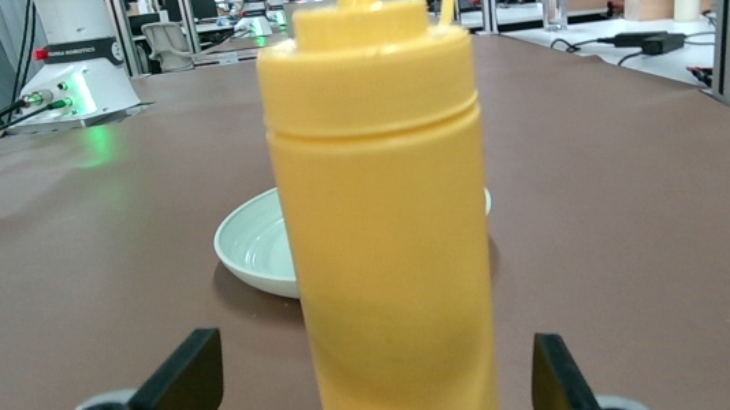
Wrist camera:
The camera's distance to the yellow squeeze bottle at (373, 115) comes out to 12.6 centimeters.
Looking through the wrist camera, the vertical separation between the gripper's forward line and the yellow squeeze bottle at (373, 115) is 7.2 centimeters up.
